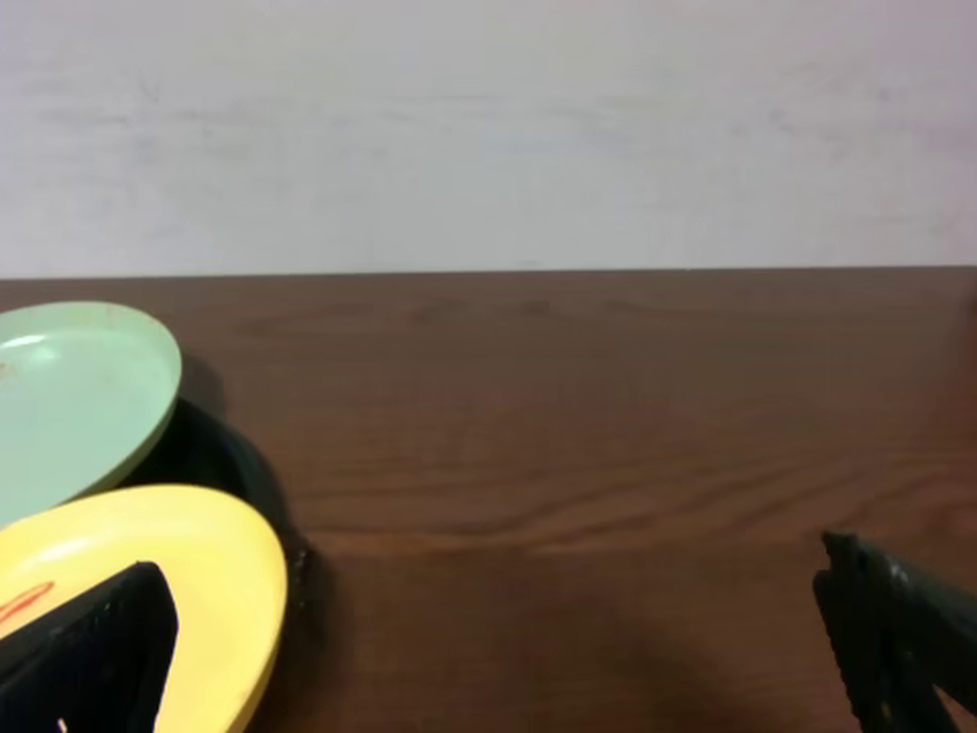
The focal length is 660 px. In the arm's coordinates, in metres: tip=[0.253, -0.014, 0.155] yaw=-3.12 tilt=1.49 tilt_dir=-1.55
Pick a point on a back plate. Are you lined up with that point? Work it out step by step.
Back plate: pixel (9, 416)
Spot straight below the gripper: below the image
Gap right in the image: about -0.281 m
Gap up in the image: about 0.261 m
Image right, in the arm's axes = (cos(yaw), sin(yaw)) = (cos(-3.12), sin(-3.12)) = (-1.000, -0.022)
Image up, in the arm's axes = (-sin(yaw), cos(yaw)) = (0.022, -1.000)
Move = gap right * image right + gap up * image up = -0.281 * (-1.000, -0.022) + 0.261 * (0.022, -1.000) = (0.287, -0.255) m
Target = tip + move = (0.253, -0.014) + (0.287, -0.255) = (0.540, -0.269) m
Length of the move = sqrt(0.287^2 + (-0.255)^2) = 0.384 m
Lined up (within 0.02 m)? 0.384 >= 0.02, so no
